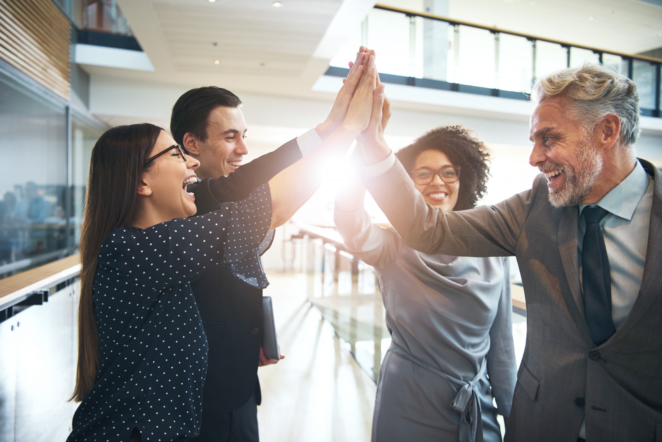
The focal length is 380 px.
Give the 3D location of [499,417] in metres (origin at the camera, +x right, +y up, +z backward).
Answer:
(1.07, -1.24, -2.42)

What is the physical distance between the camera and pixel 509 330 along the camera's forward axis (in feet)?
4.76

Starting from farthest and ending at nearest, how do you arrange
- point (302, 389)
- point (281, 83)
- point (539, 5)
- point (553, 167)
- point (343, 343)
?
point (539, 5) → point (281, 83) → point (343, 343) → point (302, 389) → point (553, 167)

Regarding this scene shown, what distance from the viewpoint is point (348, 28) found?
188 inches

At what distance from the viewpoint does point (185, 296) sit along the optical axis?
0.96m

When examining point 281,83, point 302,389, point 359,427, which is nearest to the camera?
point 359,427

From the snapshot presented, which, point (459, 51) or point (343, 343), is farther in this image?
point (459, 51)

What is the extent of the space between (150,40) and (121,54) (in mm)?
1369

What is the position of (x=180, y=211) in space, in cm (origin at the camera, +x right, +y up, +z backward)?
(-42, 3, -106)

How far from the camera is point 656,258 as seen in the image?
923mm

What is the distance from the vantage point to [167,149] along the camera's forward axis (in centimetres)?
102

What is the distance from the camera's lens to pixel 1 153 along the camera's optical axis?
12.1 ft

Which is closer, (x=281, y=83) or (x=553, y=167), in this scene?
(x=553, y=167)

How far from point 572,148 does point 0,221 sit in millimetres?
4717

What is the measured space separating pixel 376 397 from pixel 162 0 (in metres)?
4.41

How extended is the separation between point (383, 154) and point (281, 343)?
3791 millimetres

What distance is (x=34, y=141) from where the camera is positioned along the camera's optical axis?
4508mm

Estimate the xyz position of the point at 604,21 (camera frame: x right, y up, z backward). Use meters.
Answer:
(7.96, 5.81, -11.12)

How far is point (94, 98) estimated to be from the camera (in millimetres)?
6508

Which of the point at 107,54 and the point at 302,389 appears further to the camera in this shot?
the point at 107,54

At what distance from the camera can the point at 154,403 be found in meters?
0.86

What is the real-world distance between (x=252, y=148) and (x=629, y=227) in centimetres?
946

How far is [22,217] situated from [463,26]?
8.17 m
